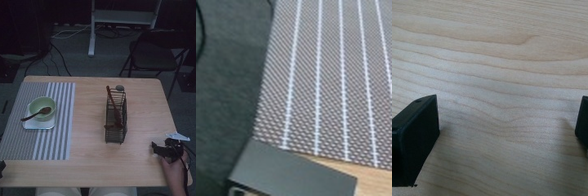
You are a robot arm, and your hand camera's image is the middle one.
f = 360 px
### When you look at this picture and think about how far things are from the camera, which would you say is nearer, the metal bracket at (294,183) or the surface at (256,45)?
the metal bracket at (294,183)

### Pick the farther one: the surface at (304,171) or the surface at (258,54).
the surface at (258,54)

### Depth of the surface at (246,85) from the viewer?
40.6 inches

### the depth at the surface at (220,27)?
46.4 inches

### Give the depth of the surface at (220,59) relative to the camera.
42.5 inches

### Is distance camera to the surface at (229,143) smaller than 10 inches? Write 1 for yes and 0 for no.
0

